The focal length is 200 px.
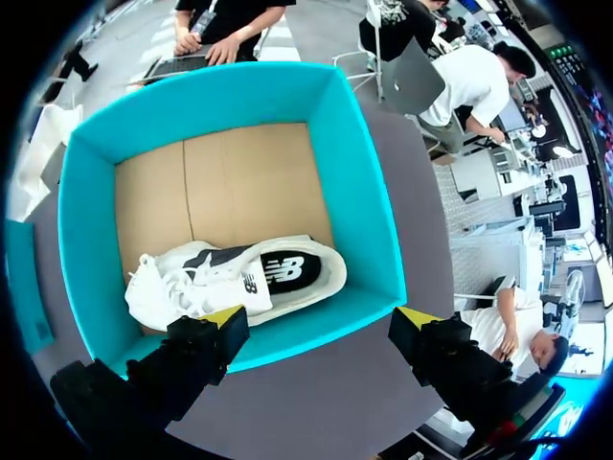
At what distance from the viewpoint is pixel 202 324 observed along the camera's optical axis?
0.07 metres

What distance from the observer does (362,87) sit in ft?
4.53

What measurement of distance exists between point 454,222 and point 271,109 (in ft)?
6.37

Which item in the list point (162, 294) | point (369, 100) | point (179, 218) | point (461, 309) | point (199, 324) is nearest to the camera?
point (199, 324)

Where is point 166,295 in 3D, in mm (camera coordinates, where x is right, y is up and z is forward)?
(-160, -62, 157)

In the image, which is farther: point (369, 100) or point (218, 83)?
point (369, 100)

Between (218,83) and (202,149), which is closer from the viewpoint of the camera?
(218,83)

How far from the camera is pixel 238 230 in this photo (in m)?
0.27

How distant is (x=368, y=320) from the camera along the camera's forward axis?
18.3 cm

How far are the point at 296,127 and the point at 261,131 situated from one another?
61 mm

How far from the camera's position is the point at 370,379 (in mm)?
335

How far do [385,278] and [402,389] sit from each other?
0.39m

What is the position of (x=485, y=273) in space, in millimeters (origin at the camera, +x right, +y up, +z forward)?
(2032, -466, 1847)

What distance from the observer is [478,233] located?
1356 millimetres

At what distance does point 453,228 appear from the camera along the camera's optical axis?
63.82 inches

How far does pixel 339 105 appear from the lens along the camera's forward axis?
0.21 metres

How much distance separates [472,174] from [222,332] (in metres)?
2.15
